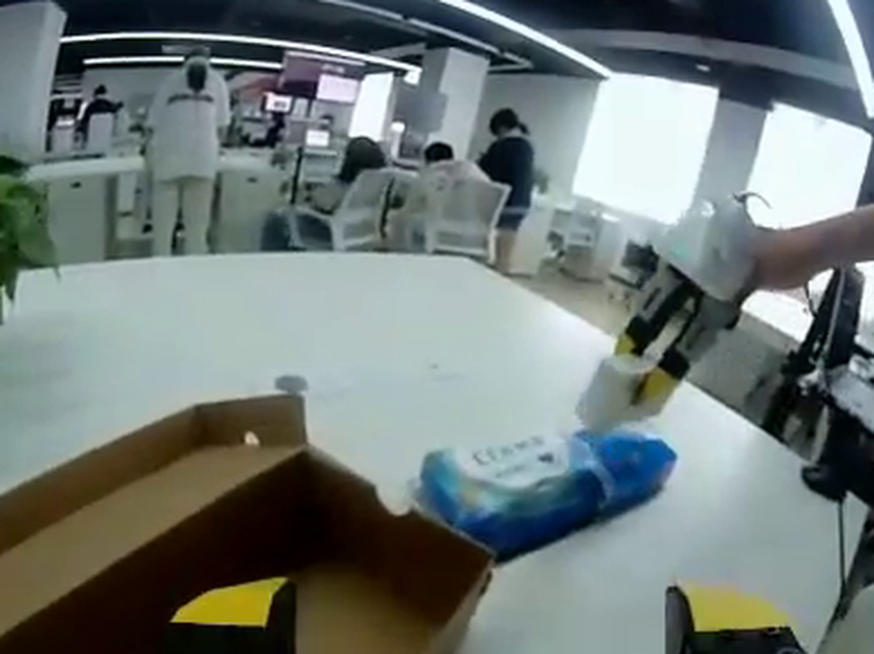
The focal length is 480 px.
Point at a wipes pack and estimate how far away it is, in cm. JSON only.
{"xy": [517, 495], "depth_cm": 37.0}
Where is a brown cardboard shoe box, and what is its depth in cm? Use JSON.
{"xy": [257, 502], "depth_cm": 28.6}
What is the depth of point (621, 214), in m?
4.992
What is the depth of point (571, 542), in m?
0.422
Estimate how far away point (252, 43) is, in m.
4.554
